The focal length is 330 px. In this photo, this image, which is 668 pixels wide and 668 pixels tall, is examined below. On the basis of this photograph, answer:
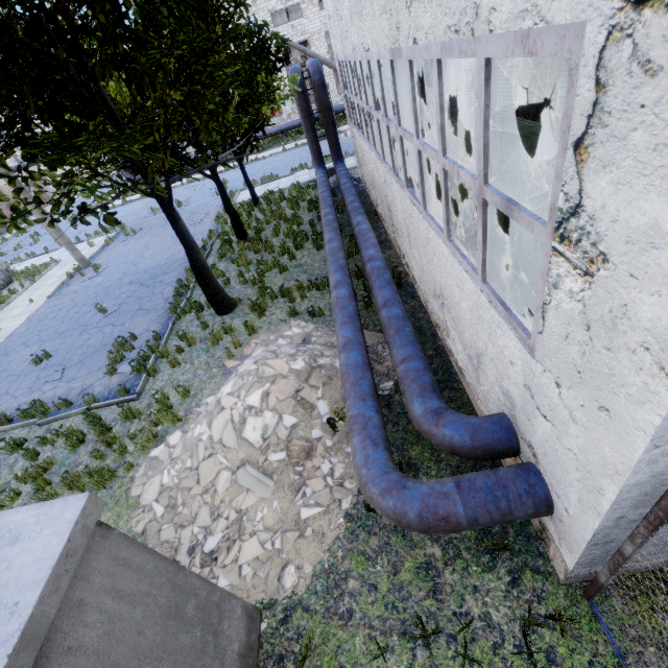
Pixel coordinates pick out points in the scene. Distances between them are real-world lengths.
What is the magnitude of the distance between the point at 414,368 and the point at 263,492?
129 inches

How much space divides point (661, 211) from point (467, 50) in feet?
8.30

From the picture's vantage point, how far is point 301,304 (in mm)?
10180

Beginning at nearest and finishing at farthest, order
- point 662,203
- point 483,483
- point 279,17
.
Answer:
point 662,203, point 483,483, point 279,17

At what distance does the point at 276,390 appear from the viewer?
6.39 metres

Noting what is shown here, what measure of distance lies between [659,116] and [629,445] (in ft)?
6.25

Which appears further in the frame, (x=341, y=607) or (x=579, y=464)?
(x=341, y=607)

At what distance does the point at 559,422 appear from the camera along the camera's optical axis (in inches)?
120

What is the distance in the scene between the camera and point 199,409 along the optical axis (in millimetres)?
7895

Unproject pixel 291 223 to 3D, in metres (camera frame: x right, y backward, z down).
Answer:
(-1.93, -15.28, -5.04)

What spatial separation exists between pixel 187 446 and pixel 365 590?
4.25 metres

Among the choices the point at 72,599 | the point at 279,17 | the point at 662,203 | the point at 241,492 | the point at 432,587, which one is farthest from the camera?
the point at 279,17

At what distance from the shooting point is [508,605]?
3.99 m

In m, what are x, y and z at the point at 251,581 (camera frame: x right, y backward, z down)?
(-1.22, -4.90, 3.64)

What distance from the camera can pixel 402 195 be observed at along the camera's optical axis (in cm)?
766

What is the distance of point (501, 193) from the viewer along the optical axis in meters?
3.19

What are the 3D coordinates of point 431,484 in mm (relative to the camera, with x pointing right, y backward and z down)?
(1181, -4043, 1826)

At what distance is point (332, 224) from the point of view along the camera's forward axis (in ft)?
35.4

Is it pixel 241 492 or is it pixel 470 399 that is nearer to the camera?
pixel 241 492

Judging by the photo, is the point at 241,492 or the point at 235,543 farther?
the point at 241,492

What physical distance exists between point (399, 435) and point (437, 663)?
2.94 meters

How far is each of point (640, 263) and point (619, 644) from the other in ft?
14.2

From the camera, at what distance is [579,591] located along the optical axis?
12.9 ft
